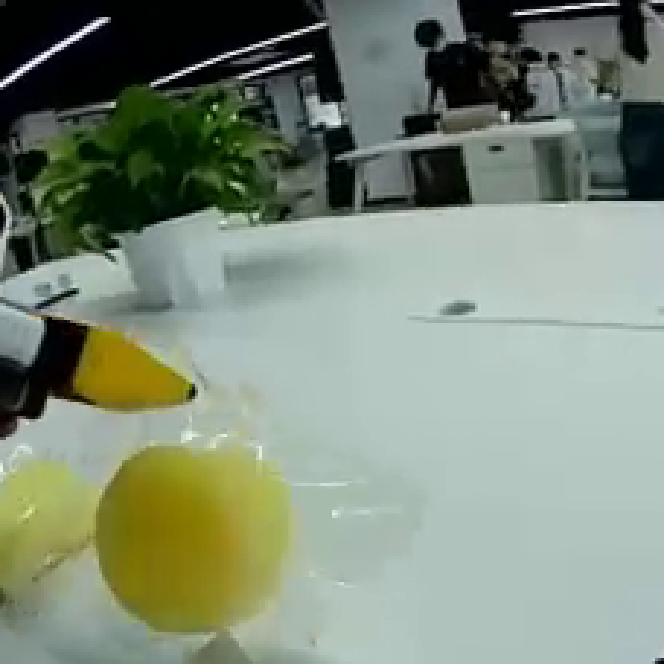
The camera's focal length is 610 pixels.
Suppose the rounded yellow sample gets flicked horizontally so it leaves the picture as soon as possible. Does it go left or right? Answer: Left.
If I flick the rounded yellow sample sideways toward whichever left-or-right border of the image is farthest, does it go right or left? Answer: Right.
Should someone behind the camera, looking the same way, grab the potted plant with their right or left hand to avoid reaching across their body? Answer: Left.
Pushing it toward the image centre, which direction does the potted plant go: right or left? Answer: Right.
